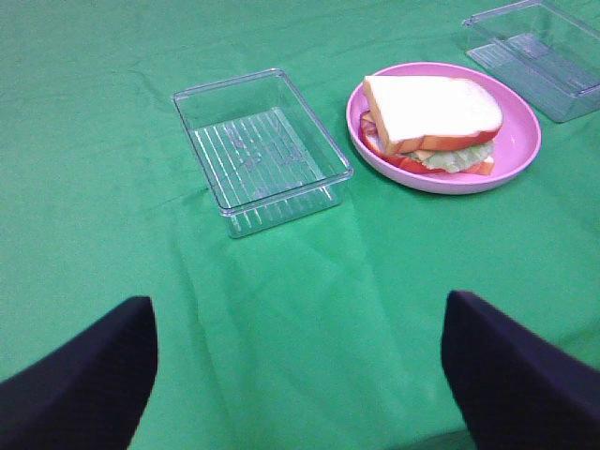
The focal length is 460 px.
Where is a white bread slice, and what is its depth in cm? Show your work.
Position in the image: (422, 112)
Opposite edges: (372, 115), (502, 115)
Size in the image = 502 - 372 = 130 px
True size ≈ 13.1 cm
Depth = focal length × true size / size in the image = 460 × 13.1 / 130 = 46.4 cm
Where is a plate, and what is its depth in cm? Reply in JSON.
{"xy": [517, 142], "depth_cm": 52.0}
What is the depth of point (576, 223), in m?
0.460
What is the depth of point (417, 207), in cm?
47.2
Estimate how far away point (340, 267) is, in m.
0.423
